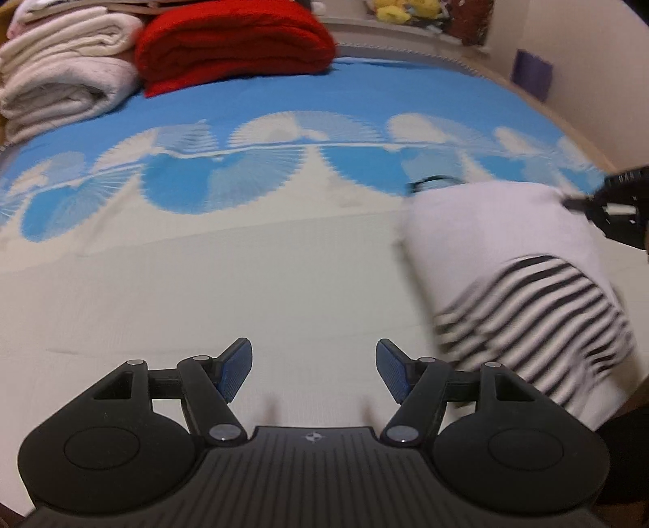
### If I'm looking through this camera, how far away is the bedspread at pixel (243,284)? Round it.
12 inches

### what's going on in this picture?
an open black gripper is over a bed with a blue and white patterned cover, with folded textiles stacked at the back left and a white and black-striped fabric item on the right next to part of another black gripper.

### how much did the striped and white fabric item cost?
i can't tell what it cost from a photo.

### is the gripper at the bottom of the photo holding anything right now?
no, its jaws are open and there's nothing between them.

